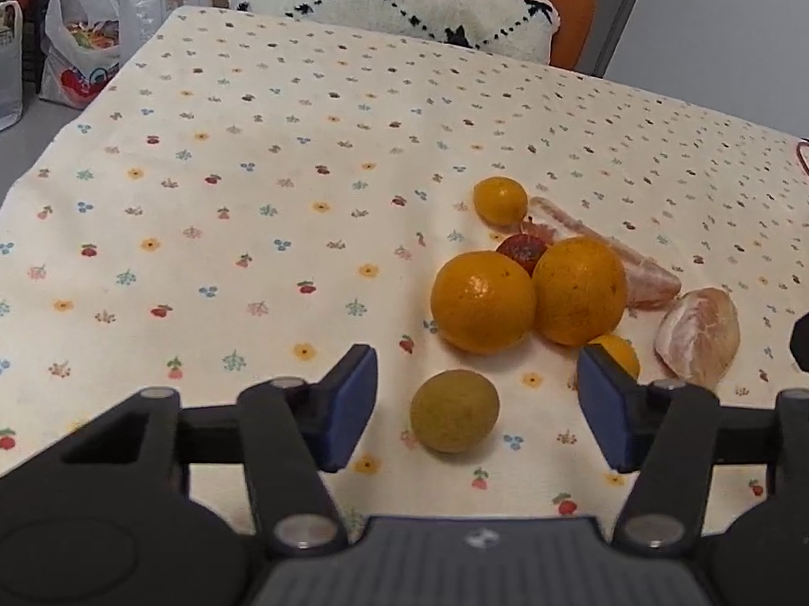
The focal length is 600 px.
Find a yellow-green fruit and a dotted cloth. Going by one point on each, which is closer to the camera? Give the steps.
Yellow-green fruit: pixel (454, 409), depth ≈ 17.3 cm
Dotted cloth: pixel (259, 203), depth ≈ 25.0 cm
Compare the depths: 17.3 < 25.0
Closer to the camera: yellow-green fruit
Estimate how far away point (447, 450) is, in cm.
17.4
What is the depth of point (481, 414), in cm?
17.5
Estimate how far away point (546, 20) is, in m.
0.86
